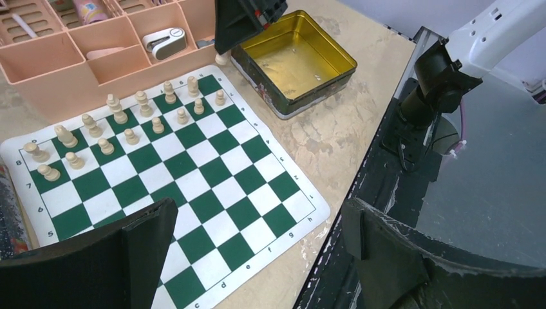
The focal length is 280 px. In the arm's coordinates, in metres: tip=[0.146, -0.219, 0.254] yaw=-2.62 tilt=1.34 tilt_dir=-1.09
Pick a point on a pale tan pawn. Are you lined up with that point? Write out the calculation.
Pale tan pawn: at (40, 154)
Going straight down, the gripper lands at: (238, 266)
Error right in the image: about -0.269 m
Error up in the image: about 0.128 m
Image right, in the arm's axes = (cos(yaw), sin(yaw)) = (cos(-2.62), sin(-2.62)) = (-0.867, -0.498)
Image up, in the arm's axes = (-sin(yaw), cos(yaw)) = (0.498, -0.867)
Move = error right * image right + error up * image up = -0.269 * (-0.867, -0.498) + 0.128 * (0.498, -0.867) = (0.297, 0.023) m
Goal = tip + move = (0.146, -0.219) + (0.297, 0.023) = (0.443, -0.196) m
Length of the move = sqrt(0.297^2 + 0.023^2) = 0.298 m
Lined up (within 0.02 m)? 0.298 >= 0.02, so no
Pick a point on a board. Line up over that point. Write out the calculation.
Board: at (217, 164)
Going straight down, the gripper lands at: (238, 266)
Error right in the image: about -0.041 m
Error up in the image: about 0.141 m
Image right, in the arm's axes = (cos(yaw), sin(yaw)) = (cos(-2.62), sin(-2.62)) = (-0.867, -0.498)
Image up, in the arm's axes = (-sin(yaw), cos(yaw)) = (0.498, -0.867)
Move = error right * image right + error up * image up = -0.041 * (-0.867, -0.498) + 0.141 * (0.498, -0.867) = (0.106, -0.102) m
Goal = tip + move = (0.146, -0.219) + (0.106, -0.102) = (0.252, -0.321) m
Length of the move = sqrt(0.106^2 + (-0.102)^2) = 0.147 m
Lined up already (within 0.02 m)? 0.147 >= 0.02, so no
